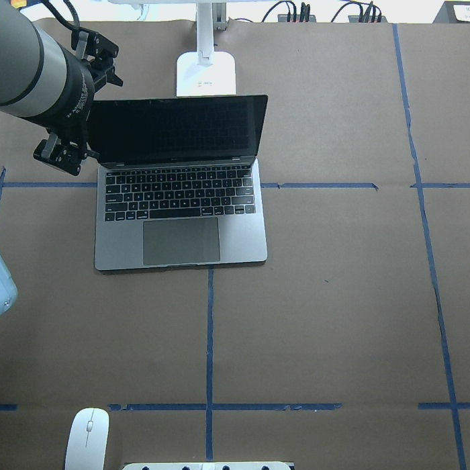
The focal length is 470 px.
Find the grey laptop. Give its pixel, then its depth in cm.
(176, 180), 89.3 cm
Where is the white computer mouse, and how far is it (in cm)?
(86, 448), 71.0 cm
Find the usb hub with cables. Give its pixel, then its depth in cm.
(304, 9), 113.3 cm
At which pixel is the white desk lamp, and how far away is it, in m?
(207, 71), 0.967 m
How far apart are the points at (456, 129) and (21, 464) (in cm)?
99.2
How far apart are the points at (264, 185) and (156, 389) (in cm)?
41.6
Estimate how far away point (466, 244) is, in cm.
86.0
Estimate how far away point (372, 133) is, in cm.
94.2
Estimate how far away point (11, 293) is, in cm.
35.3
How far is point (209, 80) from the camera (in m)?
0.957
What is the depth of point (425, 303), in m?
0.821
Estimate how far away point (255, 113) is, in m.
0.916
